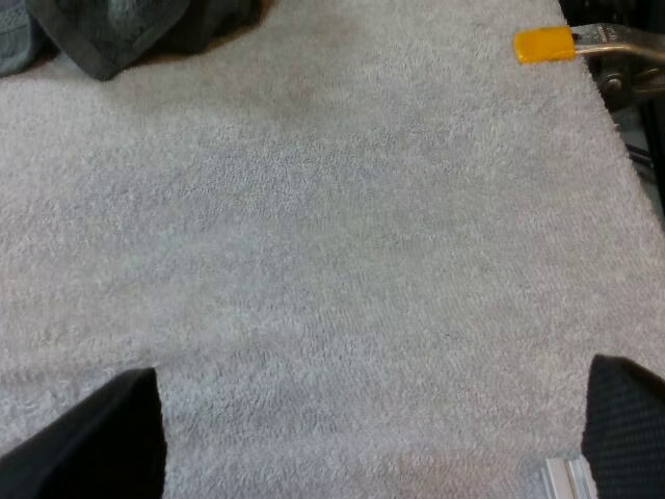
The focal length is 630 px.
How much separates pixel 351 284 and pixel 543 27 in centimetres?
19.6

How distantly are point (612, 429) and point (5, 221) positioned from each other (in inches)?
12.44

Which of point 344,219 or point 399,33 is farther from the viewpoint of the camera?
point 399,33

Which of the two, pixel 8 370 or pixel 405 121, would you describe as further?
pixel 405 121

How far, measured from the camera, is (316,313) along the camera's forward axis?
0.939 feet

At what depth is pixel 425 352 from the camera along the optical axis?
0.269 meters

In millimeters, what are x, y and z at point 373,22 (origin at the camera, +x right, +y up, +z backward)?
(21, 147, -394)

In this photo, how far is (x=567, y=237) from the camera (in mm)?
289

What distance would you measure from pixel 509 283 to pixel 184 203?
17.0cm

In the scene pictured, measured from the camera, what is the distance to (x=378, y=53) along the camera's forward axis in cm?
37.7

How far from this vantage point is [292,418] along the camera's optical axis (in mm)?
261

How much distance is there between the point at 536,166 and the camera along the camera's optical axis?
0.313 meters

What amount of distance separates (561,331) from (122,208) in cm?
22.7

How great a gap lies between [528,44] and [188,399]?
26.3 cm

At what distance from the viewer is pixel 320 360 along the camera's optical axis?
0.898 feet

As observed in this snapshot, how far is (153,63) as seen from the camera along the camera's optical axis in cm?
40.0

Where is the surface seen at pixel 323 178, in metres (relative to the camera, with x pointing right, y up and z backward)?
(-0.009, 0.042, -0.330)

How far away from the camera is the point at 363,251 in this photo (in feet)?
0.989

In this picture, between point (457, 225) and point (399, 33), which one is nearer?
point (457, 225)

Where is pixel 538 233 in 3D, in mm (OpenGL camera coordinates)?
(91, 12, -293)

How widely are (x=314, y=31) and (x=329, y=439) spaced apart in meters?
0.258
